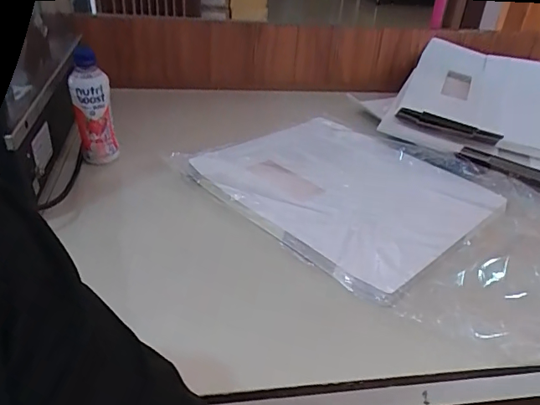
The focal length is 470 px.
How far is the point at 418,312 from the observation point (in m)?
0.496

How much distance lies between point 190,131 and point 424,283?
0.747 m

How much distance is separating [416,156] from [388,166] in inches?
1.88

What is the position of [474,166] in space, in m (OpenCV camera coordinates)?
(0.326, -0.057, 0.752)

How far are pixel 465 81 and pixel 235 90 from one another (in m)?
0.512

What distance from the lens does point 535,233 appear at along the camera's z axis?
0.629 meters

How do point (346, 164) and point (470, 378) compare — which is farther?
point (346, 164)

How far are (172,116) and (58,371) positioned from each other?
0.965m

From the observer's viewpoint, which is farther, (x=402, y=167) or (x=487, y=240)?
(x=402, y=167)

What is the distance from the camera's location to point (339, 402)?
1.515ft

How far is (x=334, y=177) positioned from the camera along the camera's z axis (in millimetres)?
723

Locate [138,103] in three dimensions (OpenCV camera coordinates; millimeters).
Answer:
(-321, -242, 1149)

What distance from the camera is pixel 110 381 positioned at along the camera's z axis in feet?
0.783

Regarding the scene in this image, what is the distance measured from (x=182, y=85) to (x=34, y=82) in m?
0.490

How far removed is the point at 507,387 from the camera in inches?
19.49

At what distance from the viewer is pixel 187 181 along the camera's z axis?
738 millimetres

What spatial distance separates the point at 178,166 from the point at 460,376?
0.488 m

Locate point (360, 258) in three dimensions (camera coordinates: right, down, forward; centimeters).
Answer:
(10.9, 6.8, 57.0)

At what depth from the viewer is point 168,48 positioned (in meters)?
1.136

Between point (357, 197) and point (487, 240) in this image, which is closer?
point (487, 240)

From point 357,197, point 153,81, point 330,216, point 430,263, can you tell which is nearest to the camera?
point 430,263

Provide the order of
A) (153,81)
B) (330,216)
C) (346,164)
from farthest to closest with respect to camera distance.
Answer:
(153,81) > (346,164) > (330,216)

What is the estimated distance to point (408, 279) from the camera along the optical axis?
53.8cm
